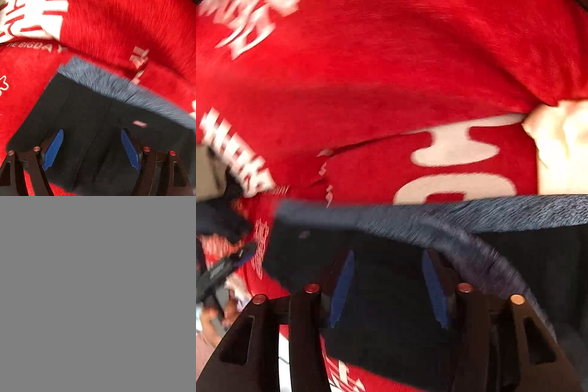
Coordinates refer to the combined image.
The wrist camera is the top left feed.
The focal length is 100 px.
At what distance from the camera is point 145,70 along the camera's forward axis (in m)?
0.192

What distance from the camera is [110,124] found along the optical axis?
128mm

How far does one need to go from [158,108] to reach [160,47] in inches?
5.20

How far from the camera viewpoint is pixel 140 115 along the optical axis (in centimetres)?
13.6

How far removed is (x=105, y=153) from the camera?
0.110 metres

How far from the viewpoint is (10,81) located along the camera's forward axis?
0.147 meters

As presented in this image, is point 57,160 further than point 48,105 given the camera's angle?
No

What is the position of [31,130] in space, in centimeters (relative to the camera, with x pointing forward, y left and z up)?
(11.6, 10.1, -4.9)

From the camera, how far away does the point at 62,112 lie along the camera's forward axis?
0.431 feet

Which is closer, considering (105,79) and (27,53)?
(105,79)

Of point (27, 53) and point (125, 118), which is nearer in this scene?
point (125, 118)

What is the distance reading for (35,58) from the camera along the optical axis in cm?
17.8

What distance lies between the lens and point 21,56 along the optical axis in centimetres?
17.9

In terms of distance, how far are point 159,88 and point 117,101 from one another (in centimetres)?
12.1

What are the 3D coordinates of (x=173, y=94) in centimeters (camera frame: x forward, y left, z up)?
(17.7, -18.1, 1.1)

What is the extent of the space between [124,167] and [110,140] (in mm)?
45

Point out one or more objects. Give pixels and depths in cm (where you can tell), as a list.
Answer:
- fuzzy grey band [106, 85]
- small pink label [139, 123]: 13.1 cm
- red blanket [122, 29]: 15.9 cm

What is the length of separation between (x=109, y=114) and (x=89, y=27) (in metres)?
0.174
